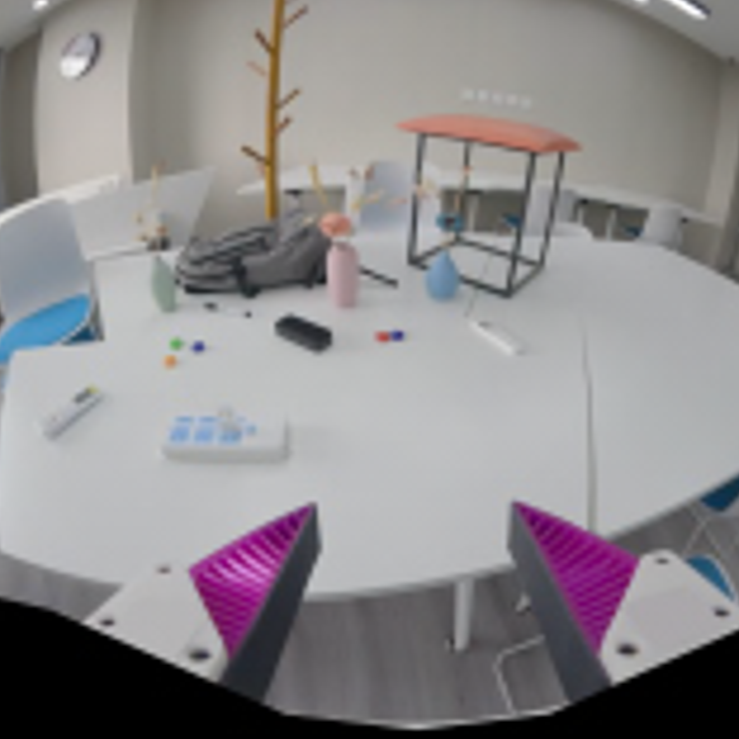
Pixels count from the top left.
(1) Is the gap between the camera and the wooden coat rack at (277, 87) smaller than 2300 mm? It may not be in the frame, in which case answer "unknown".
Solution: Yes
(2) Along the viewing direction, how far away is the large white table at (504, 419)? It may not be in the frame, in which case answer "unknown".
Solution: Roughly 710 mm
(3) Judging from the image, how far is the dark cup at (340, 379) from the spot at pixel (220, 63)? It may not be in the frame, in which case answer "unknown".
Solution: unknown
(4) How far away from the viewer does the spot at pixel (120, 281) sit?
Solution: Roughly 1216 mm
